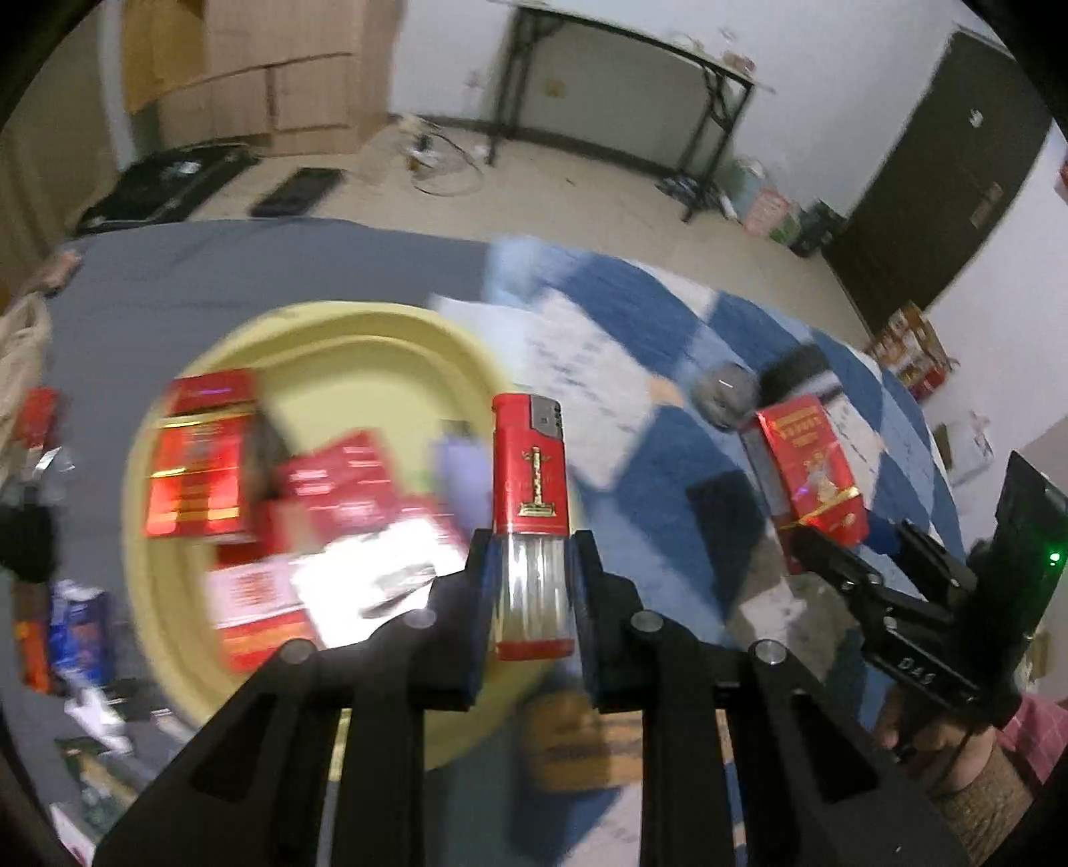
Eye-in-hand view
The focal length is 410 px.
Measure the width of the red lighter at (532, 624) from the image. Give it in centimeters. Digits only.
2.3
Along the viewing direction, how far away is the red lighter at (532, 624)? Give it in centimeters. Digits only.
11.1
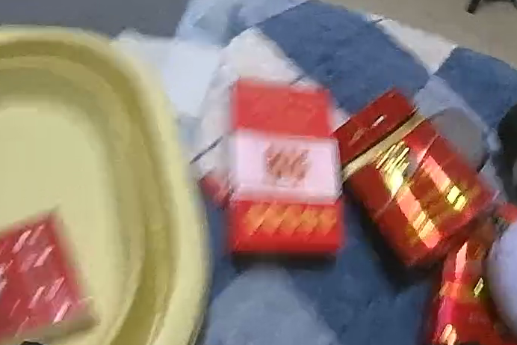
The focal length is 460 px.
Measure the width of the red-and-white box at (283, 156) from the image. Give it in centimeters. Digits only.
5.6
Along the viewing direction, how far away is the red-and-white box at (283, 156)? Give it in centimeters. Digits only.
22.9
